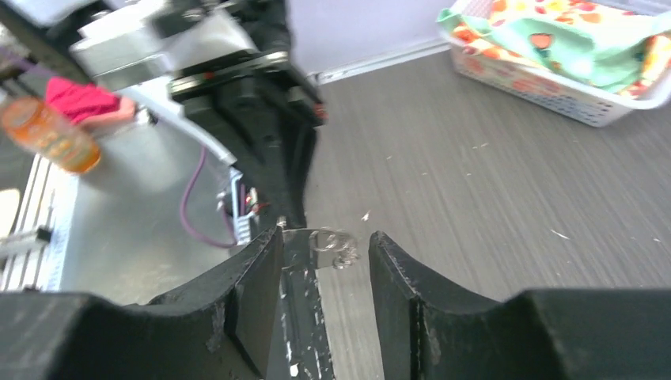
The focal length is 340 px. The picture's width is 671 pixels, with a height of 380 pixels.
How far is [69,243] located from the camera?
2.130ft

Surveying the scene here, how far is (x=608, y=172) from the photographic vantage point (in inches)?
21.09

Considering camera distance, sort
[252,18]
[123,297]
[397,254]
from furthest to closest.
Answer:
1. [123,297]
2. [252,18]
3. [397,254]

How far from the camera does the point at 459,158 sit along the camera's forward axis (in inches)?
23.30

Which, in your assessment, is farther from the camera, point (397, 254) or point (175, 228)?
point (175, 228)

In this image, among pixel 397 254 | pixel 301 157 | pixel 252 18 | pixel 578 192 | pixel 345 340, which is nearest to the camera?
pixel 397 254

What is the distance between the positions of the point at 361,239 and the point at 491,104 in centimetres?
35.2

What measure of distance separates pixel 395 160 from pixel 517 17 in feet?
0.920

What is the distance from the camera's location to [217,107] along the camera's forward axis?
0.205 meters

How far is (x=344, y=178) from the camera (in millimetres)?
612

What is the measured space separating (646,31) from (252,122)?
0.601 m

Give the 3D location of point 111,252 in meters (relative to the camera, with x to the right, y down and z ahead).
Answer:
(-0.405, 0.106, 0.625)

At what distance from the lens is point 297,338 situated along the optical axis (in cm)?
50.4

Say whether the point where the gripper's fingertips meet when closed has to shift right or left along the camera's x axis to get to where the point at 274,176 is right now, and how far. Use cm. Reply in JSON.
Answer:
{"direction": "left", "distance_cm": 3.7}

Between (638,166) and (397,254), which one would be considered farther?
(638,166)

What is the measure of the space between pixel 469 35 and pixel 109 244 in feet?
2.391

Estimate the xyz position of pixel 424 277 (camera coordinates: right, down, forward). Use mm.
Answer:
(25, 22, 90)

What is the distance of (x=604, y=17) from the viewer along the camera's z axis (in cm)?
57.7

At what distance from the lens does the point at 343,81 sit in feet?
2.350

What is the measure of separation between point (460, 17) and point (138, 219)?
0.672 m

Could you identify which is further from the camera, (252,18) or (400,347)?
(252,18)

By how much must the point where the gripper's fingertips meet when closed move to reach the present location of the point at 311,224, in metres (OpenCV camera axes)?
(-0.031, 0.033, 0.435)

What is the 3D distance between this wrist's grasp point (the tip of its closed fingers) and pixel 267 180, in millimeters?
107

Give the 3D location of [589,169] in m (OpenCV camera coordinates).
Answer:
(0.413, -0.041, 0.543)

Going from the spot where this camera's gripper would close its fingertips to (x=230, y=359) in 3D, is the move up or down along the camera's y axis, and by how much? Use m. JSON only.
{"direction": "down", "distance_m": 0.017}

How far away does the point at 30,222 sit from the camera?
687mm

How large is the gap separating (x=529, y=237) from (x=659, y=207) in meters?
0.190
